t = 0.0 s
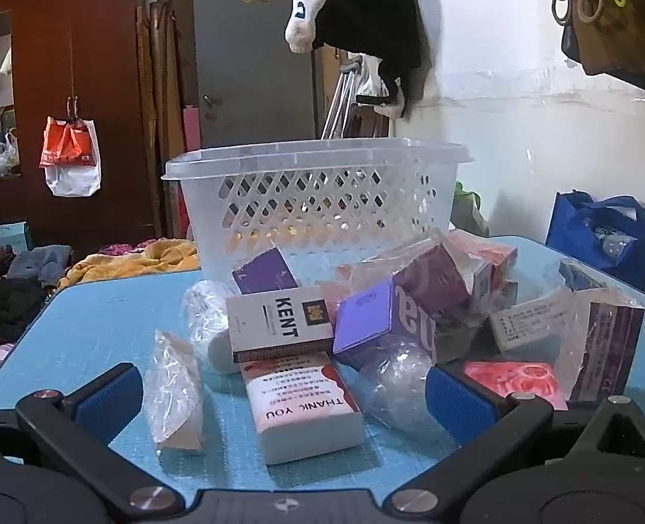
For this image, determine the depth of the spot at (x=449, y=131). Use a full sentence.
Judging by eye, the spot at (x=449, y=131) is 1.342 m from the camera.
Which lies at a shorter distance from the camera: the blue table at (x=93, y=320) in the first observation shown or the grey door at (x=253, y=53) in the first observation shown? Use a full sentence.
Of the blue table at (x=93, y=320) in the first observation shown and the grey door at (x=253, y=53) in the first observation shown, the lower depth value goes to the blue table.
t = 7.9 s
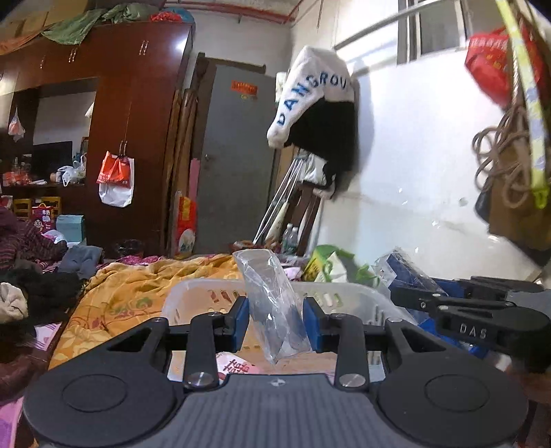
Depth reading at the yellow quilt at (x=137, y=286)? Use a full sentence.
The distance between the camera and the yellow quilt at (x=137, y=286) comes out to 0.937 m.
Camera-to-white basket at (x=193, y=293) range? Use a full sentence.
Seen from the camera, the white basket at (x=193, y=293) lies at a depth of 0.304 m.
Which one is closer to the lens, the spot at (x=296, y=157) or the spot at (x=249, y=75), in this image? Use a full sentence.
Of the spot at (x=296, y=157) and the spot at (x=249, y=75), the shallower in depth is the spot at (x=296, y=157).
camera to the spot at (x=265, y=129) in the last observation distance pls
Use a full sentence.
The spot at (x=265, y=129) in the last observation sits 2.461 m from the camera.
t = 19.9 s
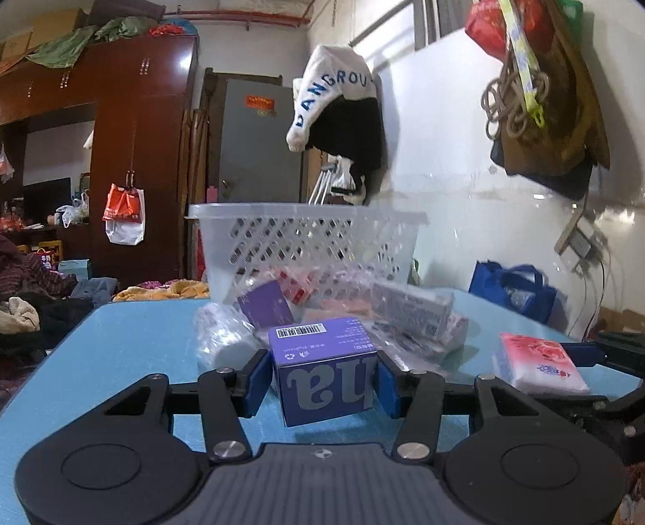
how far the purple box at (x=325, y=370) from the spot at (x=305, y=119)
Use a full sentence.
The Euclidean distance from the purple box at (x=325, y=370) to the spot at (x=305, y=119) measures 1.287 m.
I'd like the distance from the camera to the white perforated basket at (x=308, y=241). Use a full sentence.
The distance between the camera and the white perforated basket at (x=308, y=241) comes out to 0.326 m.
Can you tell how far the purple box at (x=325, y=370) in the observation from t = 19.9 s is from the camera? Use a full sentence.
From where the picture was taken, the purple box at (x=325, y=370) in the observation from t = 19.9 s is about 0.127 m away.
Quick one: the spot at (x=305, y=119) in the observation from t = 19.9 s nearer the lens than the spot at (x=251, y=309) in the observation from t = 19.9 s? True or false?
False
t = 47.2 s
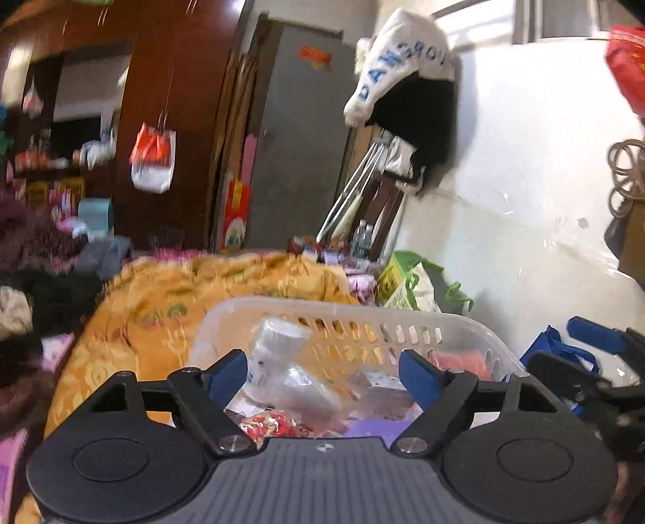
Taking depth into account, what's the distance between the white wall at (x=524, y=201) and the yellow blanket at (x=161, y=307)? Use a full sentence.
The straight-line distance between the white wall at (x=524, y=201) and the yellow blanket at (x=161, y=307) is 1.157 m.
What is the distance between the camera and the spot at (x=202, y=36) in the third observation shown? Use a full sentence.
The depth of the spot at (x=202, y=36) in the third observation shown is 2.355 m.
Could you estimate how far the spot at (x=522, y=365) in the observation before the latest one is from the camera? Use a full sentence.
Measured from the camera, the spot at (x=522, y=365) in the observation before the latest one is 0.145 m away.
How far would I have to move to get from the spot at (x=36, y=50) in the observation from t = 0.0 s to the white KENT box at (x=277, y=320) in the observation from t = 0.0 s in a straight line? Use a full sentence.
The vector from the spot at (x=36, y=50) in the observation from t = 0.0 s to the white KENT box at (x=277, y=320) in the observation from t = 0.0 s has a length of 2.580 m.
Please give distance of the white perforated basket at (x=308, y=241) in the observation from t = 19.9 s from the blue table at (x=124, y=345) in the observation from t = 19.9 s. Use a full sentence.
Taking depth into account, the white perforated basket at (x=308, y=241) in the observation from t = 19.9 s and the blue table at (x=124, y=345) in the observation from t = 19.9 s are 0.218 m apart.
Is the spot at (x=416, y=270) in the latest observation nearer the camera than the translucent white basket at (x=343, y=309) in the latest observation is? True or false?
False
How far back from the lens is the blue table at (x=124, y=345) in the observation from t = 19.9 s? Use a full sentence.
In camera coordinates, the blue table at (x=124, y=345) in the observation from t = 19.9 s has a depth of 0.251 m.
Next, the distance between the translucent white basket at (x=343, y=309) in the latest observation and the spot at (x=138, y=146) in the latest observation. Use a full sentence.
The estimated distance from the spot at (x=138, y=146) in the latest observation to the translucent white basket at (x=343, y=309) in the latest observation is 2.148 m.
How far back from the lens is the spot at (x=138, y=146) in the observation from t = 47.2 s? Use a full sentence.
The spot at (x=138, y=146) in the observation from t = 47.2 s lies at roughly 1.649 m from the camera.
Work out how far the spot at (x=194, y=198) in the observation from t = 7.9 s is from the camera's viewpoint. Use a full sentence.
From the lens, the spot at (x=194, y=198) in the observation from t = 7.9 s is about 2.462 m away.
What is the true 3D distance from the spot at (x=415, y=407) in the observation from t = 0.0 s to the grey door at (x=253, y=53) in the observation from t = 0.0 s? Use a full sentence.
The straight-line distance between the spot at (x=415, y=407) in the observation from t = 0.0 s and the grey door at (x=253, y=53) in the observation from t = 0.0 s is 2.782 m.
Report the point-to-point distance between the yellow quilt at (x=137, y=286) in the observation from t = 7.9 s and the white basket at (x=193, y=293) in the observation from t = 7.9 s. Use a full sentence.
Taking depth into account, the yellow quilt at (x=137, y=286) in the observation from t = 7.9 s and the white basket at (x=193, y=293) in the observation from t = 7.9 s are 0.792 m apart.
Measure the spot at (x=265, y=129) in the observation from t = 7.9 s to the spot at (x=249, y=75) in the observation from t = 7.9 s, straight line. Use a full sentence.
The real-world distance between the spot at (x=265, y=129) in the observation from t = 7.9 s and the spot at (x=249, y=75) in the observation from t = 7.9 s is approximately 0.614 m.
